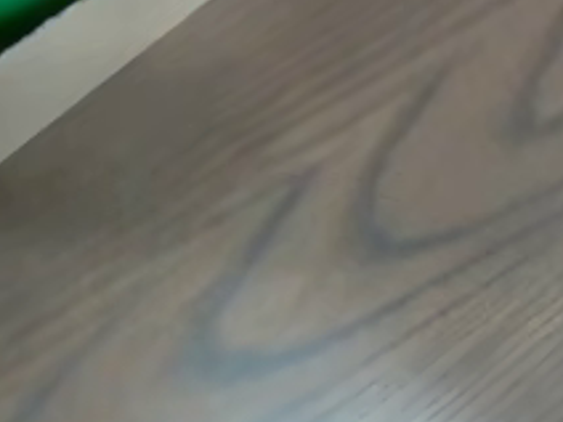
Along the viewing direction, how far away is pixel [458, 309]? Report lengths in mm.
403
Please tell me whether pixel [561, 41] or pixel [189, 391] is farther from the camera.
pixel [561, 41]
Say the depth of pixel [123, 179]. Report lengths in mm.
395
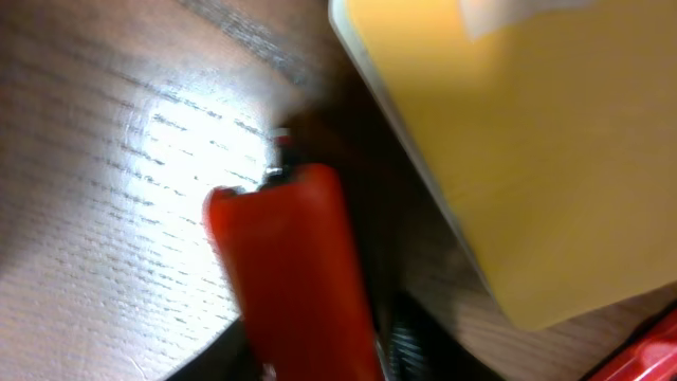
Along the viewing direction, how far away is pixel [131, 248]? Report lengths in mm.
91
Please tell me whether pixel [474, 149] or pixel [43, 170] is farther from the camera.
pixel [43, 170]
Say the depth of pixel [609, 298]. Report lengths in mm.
70
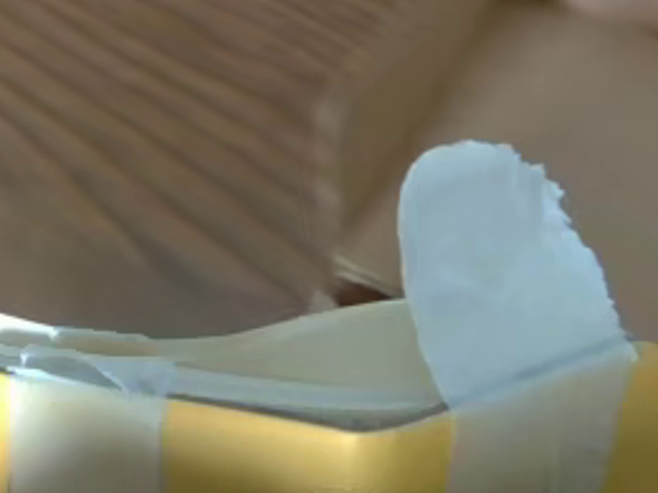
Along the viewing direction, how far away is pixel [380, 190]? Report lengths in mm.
182
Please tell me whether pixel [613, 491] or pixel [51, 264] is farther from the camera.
pixel [51, 264]
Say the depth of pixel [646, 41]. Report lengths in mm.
244
